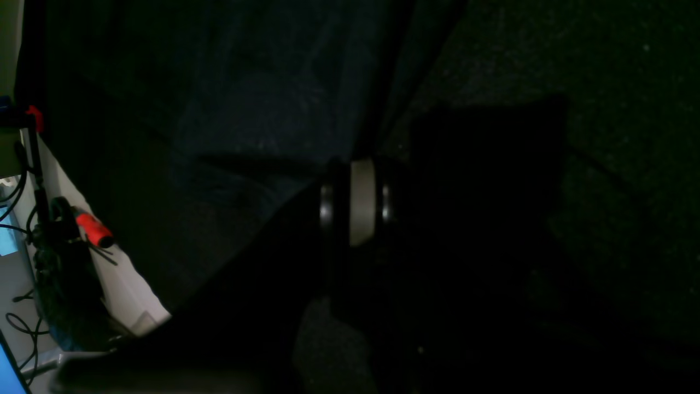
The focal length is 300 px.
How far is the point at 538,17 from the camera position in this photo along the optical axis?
0.101 metres

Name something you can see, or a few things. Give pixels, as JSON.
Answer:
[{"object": "t-shirt", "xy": [246, 81]}, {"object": "red-handled clamp", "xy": [94, 229]}]
